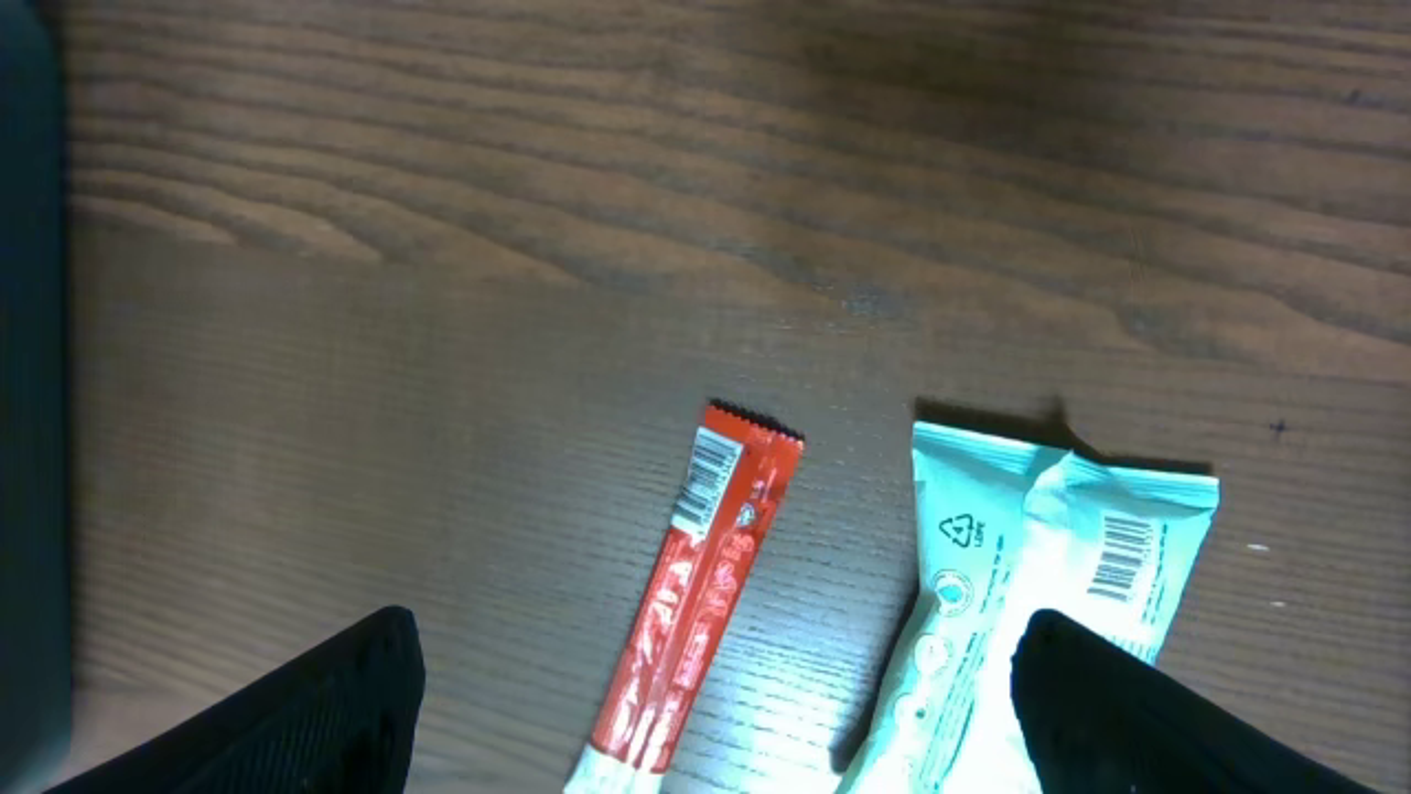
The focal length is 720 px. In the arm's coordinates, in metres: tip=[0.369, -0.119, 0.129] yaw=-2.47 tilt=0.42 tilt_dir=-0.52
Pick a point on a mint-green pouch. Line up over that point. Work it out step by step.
Mint-green pouch: at (1061, 532)
Spot straight below the gripper: (774, 476)
Gap right in the picture ≈ 0.080 m
Gap up in the picture ≈ -0.009 m
Picture right, in the arm's axes = (cos(yaw), sin(yaw)) = (cos(-2.47), sin(-2.47)) = (-0.783, -0.622)
Picture up, in the arm's axes = (-sin(yaw), cos(yaw)) = (0.622, -0.783)
Move = gap right × picture right + gap up × picture up = 0.080 × (-0.783, -0.622) + (-0.009) × (0.622, -0.783) = (-0.068, -0.043) m
New position = tip + move = (0.369, -0.119) + (-0.068, -0.043) = (0.301, -0.162) m
Distance to move = √((-0.068)² + (-0.043)²) = 0.080 m
Lined up before the move (within 0.02 m)? 0.080 ≥ 0.02, so no
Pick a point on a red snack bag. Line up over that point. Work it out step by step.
Red snack bag: at (746, 451)
Spot straight below the gripper: (774, 476)
Gap right in the picture ≈ -0.009 m
Gap up in the picture ≈ 0.008 m
Picture right, in the arm's axes = (cos(yaw), sin(yaw)) = (cos(-2.47), sin(-2.47)) = (-0.783, -0.622)
Picture up, in the arm's axes = (-sin(yaw), cos(yaw)) = (0.622, -0.783)
Move = gap right × picture right + gap up × picture up = -0.009 × (-0.783, -0.622) + 0.008 × (0.622, -0.783) = (0.012, -0.001) m
New position = tip + move = (0.369, -0.119) + (0.012, -0.001) = (0.381, -0.120) m
Distance to move = √(0.012² + (-0.001)²) = 0.012 m
Lined up before the move (within 0.02 m)? 0.012 < 0.02, so yes
